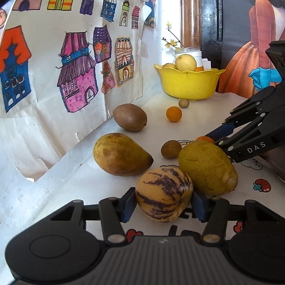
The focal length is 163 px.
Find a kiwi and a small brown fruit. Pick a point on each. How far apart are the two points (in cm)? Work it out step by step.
Kiwi: pixel (130, 117), depth ~ 28.1 cm
Small brown fruit: pixel (171, 149), depth ~ 22.7 cm
Difference across the image ~ 9.0 cm
Depth difference = 28.1 - 22.7 = 5.4 cm
Straight-line distance = sqrt(difference across the image**2 + depth difference**2) = sqrt(9.0**2 + 5.4**2) = 10.5 cm
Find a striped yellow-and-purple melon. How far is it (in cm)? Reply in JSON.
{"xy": [164, 193], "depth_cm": 12.1}
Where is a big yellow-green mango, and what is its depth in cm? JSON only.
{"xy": [206, 169], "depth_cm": 15.1}
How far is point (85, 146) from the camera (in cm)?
22.9
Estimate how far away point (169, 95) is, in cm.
50.1
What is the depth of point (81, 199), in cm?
16.8
